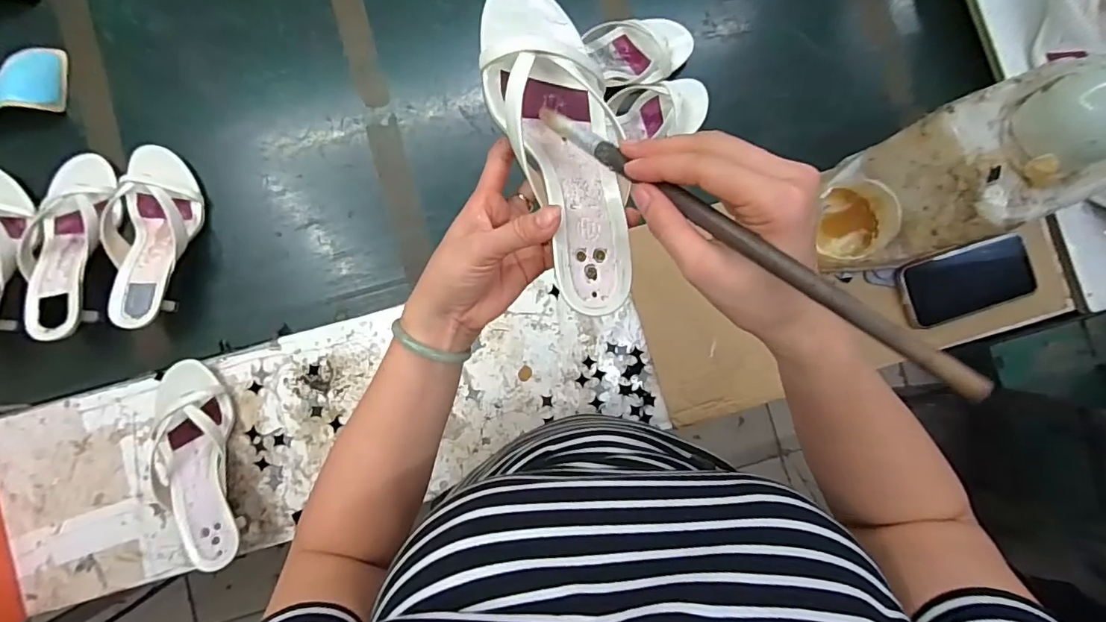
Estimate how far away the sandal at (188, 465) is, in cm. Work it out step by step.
Opposite edges: (191, 359), (198, 570)
True size across the line of sight ~ 23.0 cm
Size in pixels = sqrt((198 - 191)**2 + (570 - 359)**2) = 211 px
Focal length ~ 500 px
Depth = focal length * true size / size in pixels = 500 * 23.0 / 211 = 54.5 cm
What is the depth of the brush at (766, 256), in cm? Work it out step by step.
Opposite edges: (538, 113), (989, 396)
True size across the line of sight ~ 26.9 cm
Size in pixels = sqrt((989 - 538)**2 + (396 - 113)**2) = 532 px
Depth = focal length * true size / size in pixels = 500 * 26.9 / 532 = 25.3 cm
